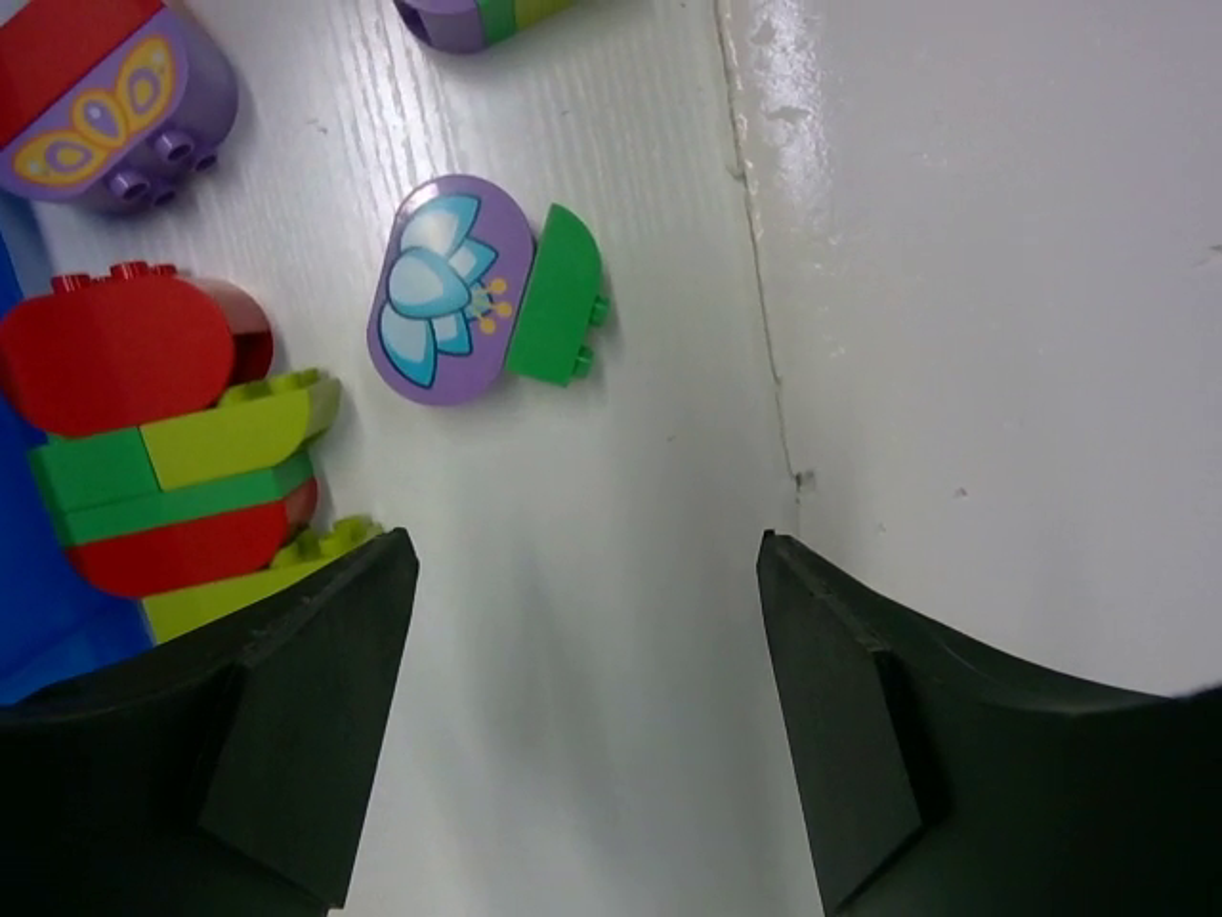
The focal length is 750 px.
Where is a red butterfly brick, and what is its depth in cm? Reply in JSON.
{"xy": [96, 98], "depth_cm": 18.7}
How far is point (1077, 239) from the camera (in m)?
0.240
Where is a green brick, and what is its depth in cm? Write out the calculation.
Position in the image: (564, 295)
Endpoints: (544, 380), (587, 227)
Apparent span = √((587 − 544)² + (380 − 227)²) = 159 px
Real span ≈ 4.3 cm
Depth = focal length × real span / apparent span = 750 × 4.3 / 159 = 20.3 cm
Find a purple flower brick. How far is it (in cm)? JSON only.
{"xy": [443, 291], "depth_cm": 20.4}
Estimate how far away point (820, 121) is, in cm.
22.8
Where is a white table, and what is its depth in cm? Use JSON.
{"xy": [955, 287], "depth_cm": 24.1}
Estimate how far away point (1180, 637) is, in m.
0.274
